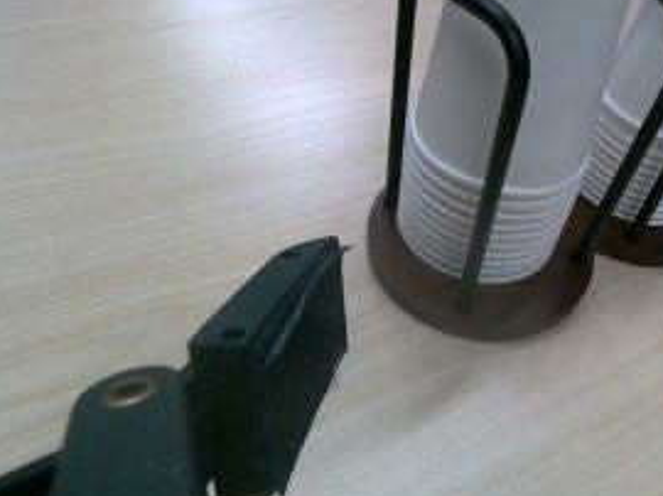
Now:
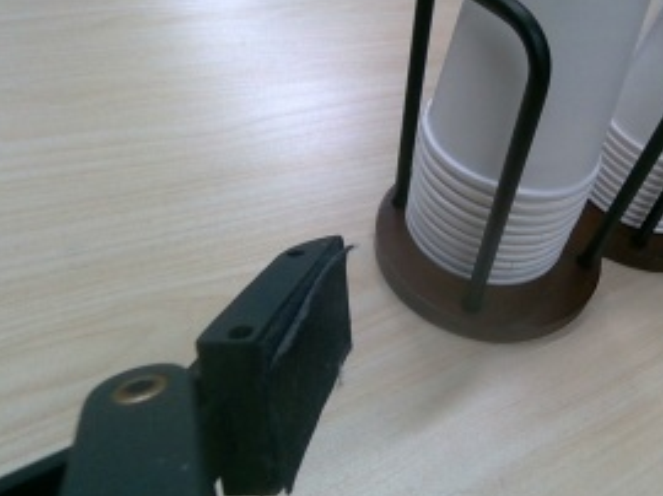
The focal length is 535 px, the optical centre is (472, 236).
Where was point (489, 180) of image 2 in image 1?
[475, 180]
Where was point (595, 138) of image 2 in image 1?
[581, 137]
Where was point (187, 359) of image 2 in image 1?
[180, 362]
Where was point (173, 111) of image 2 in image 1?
[165, 119]
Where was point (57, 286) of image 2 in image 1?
[52, 295]
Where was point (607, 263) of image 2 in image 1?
[600, 259]
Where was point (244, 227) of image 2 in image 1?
[237, 232]
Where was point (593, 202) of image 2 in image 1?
[584, 197]
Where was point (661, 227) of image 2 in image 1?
[654, 220]
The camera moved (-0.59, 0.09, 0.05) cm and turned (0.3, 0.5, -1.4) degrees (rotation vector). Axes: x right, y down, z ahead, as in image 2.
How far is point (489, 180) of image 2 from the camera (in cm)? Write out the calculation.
Same point in image 1: (475, 180)
Lens distortion: small
Without the rotation = (475, 180) rotated by (-0.3, -0.5, 1.4) degrees = (472, 183)
Shift in x = 472 - 489 = -17 px
Pixels from centre = 472 - 472 = 0 px
Depth = (focal length * move right - pixels from centre * move ahead) / shift = (535 * (-0.59) - 0 * 0.05) / (-17) = (-315.65 - 0) / (-17) = -315.65 / (-17) = 18.6 cm
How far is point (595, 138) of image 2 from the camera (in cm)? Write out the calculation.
Same point in image 1: (581, 137)
Lens distortion: small
Without the rotation = (581, 137) rotated by (-0.3, -0.5, 1.4) degrees = (578, 143)
Shift in x = 578 - 595 = -17 px
Pixels from centre = 578 - 472 = 106 px
Depth = (focal length * move right - pixels from centre * move ahead) / shift = (535 * (-0.59) - 106 * 0.05) / (-17) = (-315.65 - 5.3) / (-17) = -320.95 / (-17) = 18.9 cm
